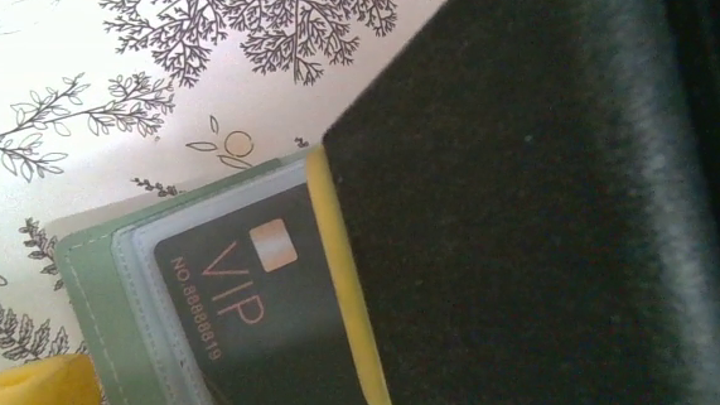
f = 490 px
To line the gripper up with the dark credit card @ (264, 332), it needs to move 2 cm to the left.
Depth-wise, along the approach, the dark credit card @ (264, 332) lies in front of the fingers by 2 cm.
